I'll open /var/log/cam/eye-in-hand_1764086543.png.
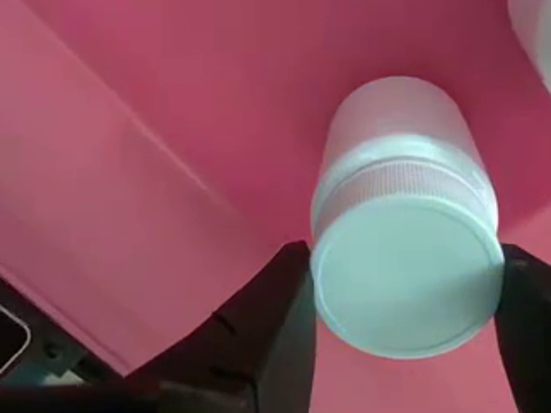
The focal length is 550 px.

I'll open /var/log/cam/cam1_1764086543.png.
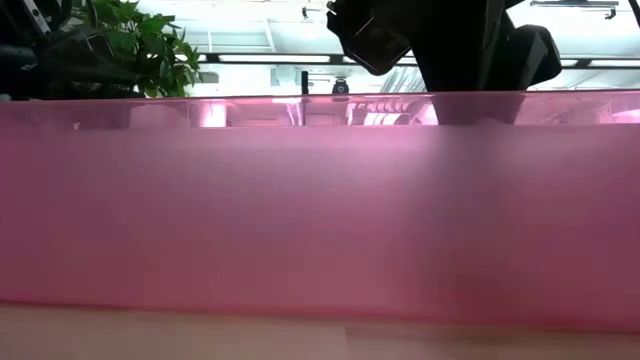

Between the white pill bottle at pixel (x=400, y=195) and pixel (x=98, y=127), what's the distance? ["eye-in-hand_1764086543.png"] 122 mm
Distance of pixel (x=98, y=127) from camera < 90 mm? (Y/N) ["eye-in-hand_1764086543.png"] N
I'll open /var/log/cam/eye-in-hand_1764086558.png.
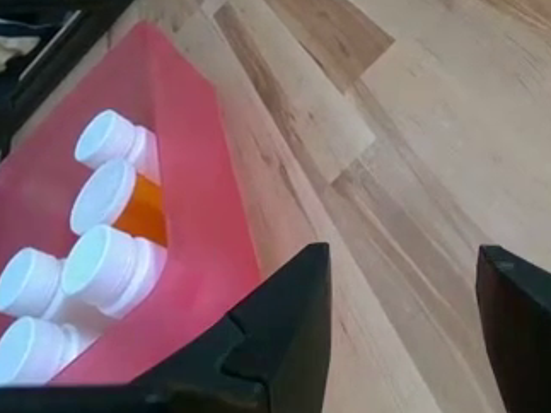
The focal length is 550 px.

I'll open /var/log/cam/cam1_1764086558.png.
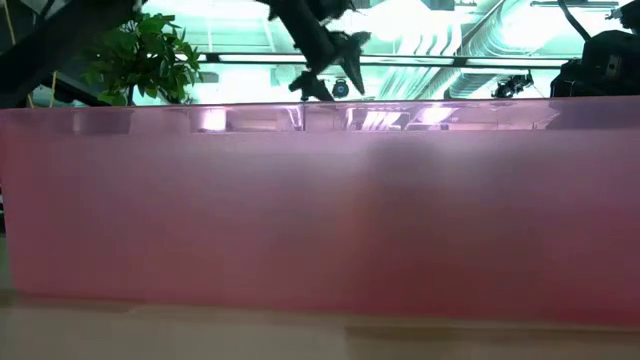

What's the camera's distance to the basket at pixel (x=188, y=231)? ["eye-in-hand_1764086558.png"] 264 mm
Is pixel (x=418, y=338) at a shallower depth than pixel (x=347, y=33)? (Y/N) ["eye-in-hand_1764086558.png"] Y
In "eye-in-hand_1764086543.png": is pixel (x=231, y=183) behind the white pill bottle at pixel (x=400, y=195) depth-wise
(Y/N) Y
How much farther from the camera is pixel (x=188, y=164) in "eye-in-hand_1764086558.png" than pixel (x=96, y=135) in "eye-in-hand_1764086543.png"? 125 mm
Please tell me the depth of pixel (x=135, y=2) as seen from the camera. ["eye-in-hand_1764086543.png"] 169 mm
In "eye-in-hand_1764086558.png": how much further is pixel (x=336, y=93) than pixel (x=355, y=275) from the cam 71 mm
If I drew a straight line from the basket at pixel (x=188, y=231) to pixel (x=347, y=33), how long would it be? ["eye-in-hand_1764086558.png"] 170 mm
